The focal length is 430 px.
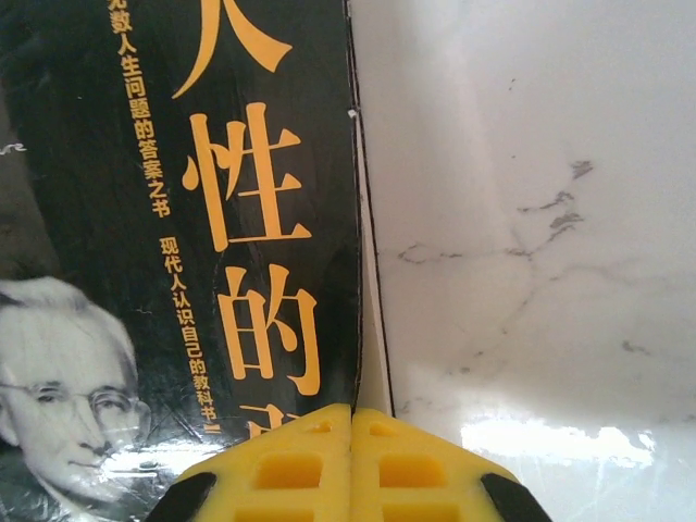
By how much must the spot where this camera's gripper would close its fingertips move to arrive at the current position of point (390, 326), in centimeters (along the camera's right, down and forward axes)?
(0.9, -1.9, 1.4)

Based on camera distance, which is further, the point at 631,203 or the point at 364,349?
the point at 364,349

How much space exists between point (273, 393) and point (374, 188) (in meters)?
0.060

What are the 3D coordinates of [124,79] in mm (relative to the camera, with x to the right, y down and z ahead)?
(-55, -44, 103)

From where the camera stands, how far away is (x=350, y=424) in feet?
0.266

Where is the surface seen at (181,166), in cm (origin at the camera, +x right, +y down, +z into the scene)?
(-4.2, -2.3, 10.5)

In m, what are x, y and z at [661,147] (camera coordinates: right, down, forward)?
(0.053, -0.019, 0.072)

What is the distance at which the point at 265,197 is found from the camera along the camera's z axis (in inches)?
3.97

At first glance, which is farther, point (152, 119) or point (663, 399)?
point (152, 119)

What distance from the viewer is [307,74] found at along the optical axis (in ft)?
0.304

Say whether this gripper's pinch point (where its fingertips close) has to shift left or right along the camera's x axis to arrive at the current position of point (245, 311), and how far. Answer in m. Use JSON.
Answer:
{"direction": "left", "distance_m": 0.028}

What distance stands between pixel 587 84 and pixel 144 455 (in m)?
0.150

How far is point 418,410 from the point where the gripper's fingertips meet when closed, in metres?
0.023

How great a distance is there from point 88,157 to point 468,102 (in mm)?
96

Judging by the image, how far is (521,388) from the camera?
0.308 ft

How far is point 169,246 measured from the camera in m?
0.111

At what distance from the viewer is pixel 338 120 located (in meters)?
0.094

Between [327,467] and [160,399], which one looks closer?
[327,467]

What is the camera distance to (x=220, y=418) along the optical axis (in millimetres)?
120

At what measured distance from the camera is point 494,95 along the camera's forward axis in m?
0.084

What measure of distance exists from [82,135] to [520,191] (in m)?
0.109

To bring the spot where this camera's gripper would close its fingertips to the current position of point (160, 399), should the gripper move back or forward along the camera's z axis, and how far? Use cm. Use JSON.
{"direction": "forward", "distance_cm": 3.0}

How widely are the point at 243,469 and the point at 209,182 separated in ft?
0.219

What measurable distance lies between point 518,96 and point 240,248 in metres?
0.071

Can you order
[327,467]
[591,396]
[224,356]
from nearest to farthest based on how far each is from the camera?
1. [327,467]
2. [591,396]
3. [224,356]

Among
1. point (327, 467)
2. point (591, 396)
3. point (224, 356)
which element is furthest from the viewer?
point (224, 356)

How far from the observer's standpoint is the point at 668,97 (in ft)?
0.229
